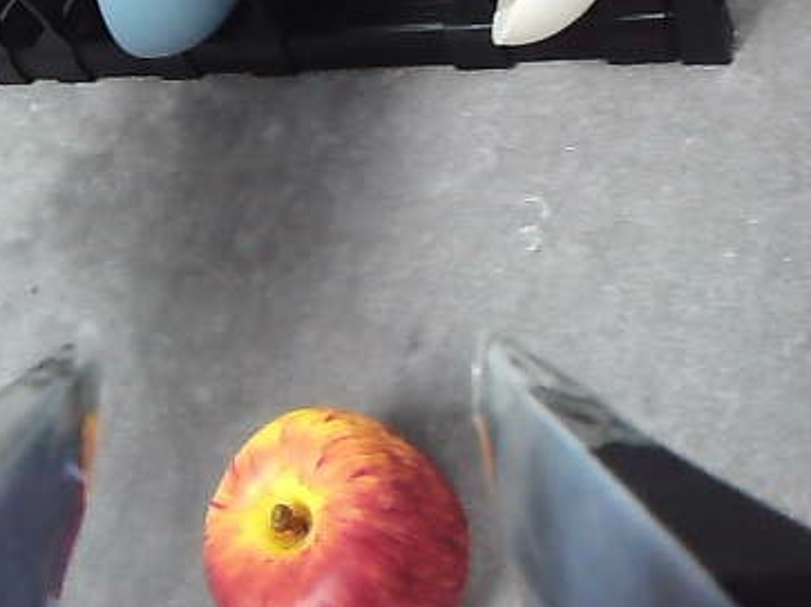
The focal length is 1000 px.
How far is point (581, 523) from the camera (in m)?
0.10
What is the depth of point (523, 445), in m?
0.11
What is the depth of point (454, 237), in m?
0.36
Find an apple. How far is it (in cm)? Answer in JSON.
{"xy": [340, 530], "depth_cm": 26.3}
